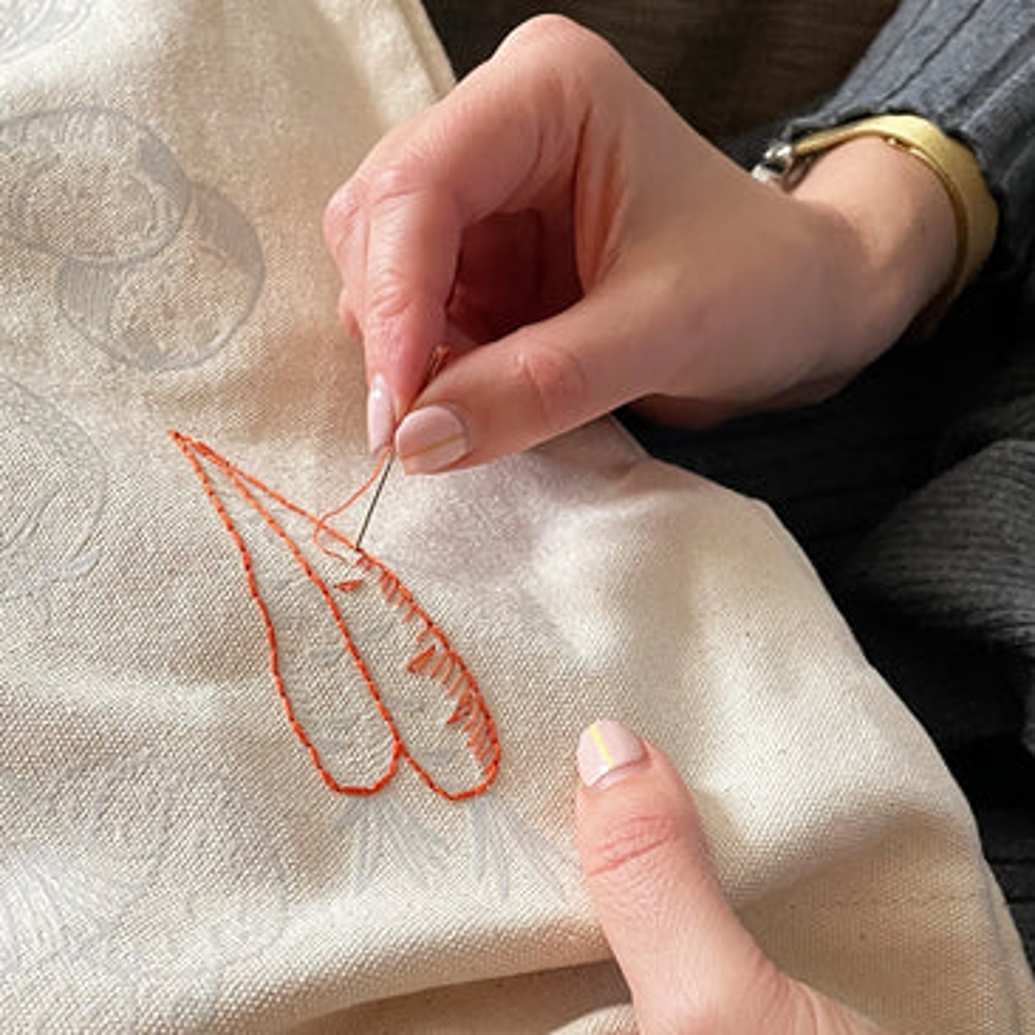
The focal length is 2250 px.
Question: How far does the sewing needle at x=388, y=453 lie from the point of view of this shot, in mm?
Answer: 399mm

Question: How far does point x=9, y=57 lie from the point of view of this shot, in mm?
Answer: 416mm

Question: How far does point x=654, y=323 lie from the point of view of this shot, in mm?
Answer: 411mm

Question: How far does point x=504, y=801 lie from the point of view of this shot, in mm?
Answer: 364mm

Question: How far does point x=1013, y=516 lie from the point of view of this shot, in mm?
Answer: 435mm

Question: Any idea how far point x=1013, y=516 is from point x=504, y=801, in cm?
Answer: 13cm

